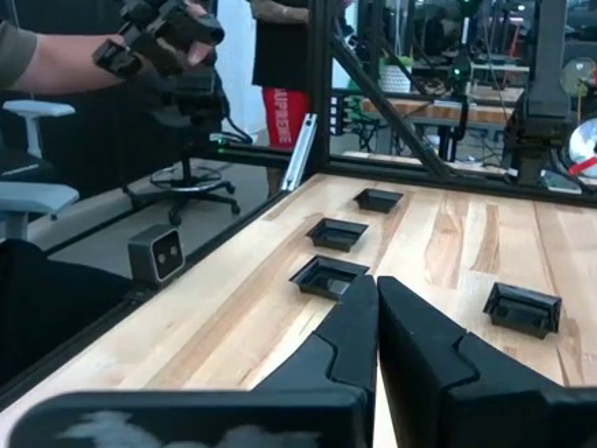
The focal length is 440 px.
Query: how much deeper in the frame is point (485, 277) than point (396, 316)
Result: 0.380 meters.
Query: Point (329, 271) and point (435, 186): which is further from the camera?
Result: Point (435, 186).
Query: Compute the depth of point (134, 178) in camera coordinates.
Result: 3.664 meters.
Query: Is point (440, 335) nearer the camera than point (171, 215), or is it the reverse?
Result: Point (440, 335).
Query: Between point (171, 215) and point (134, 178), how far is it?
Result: 0.591 meters.
